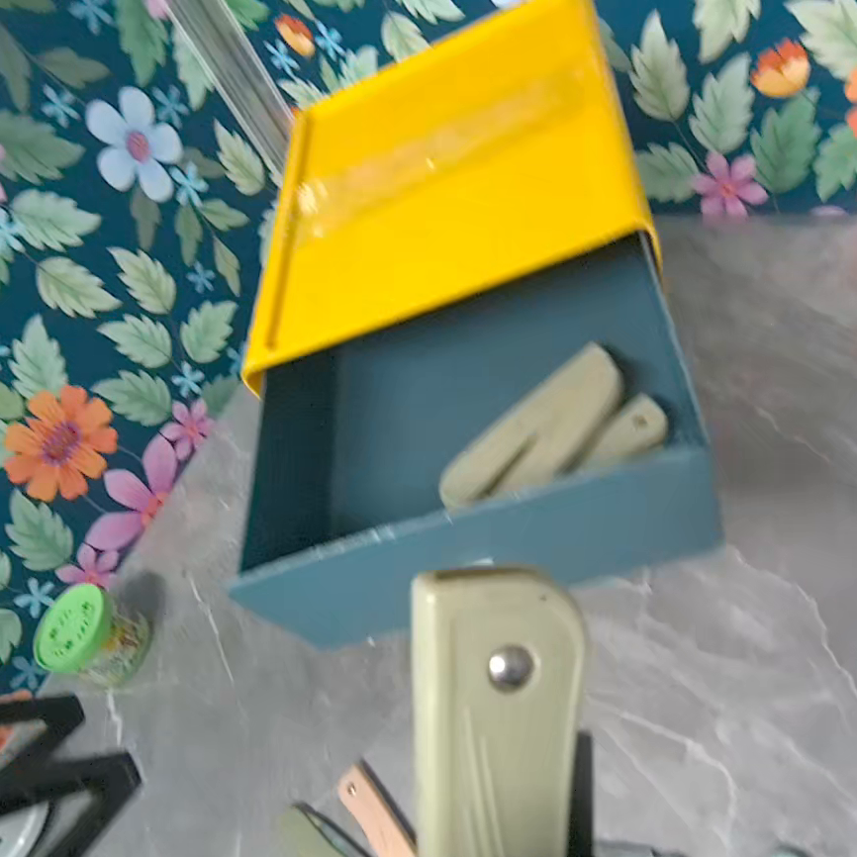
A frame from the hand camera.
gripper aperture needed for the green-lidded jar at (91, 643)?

0.086 m

